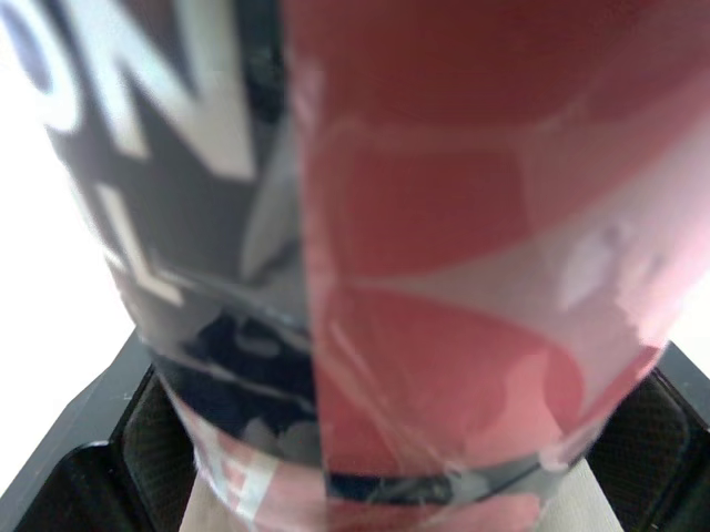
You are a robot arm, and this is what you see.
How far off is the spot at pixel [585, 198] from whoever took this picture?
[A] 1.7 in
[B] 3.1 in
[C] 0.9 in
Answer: A
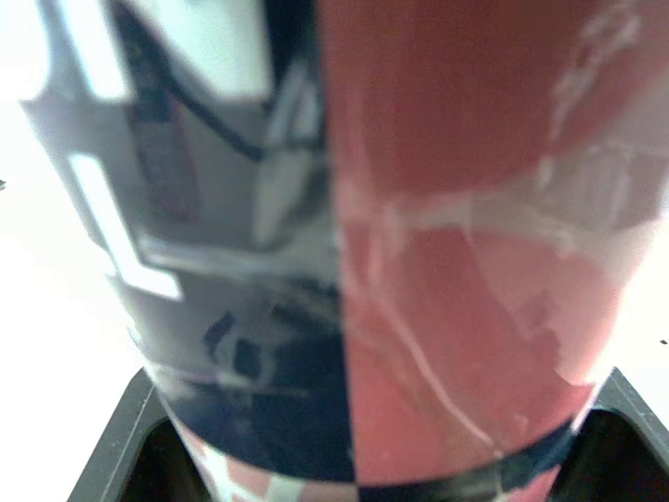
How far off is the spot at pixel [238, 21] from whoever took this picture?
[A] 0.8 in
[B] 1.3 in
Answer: B
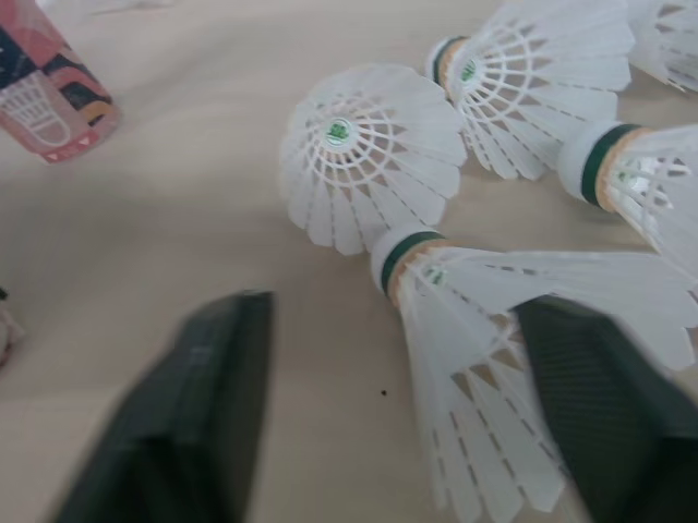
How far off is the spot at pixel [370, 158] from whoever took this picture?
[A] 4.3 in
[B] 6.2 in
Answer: B
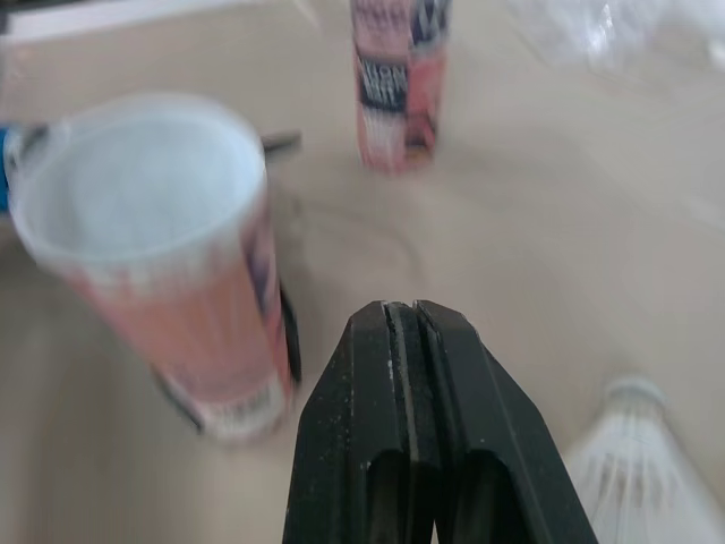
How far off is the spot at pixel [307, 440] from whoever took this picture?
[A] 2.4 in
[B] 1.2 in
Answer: A
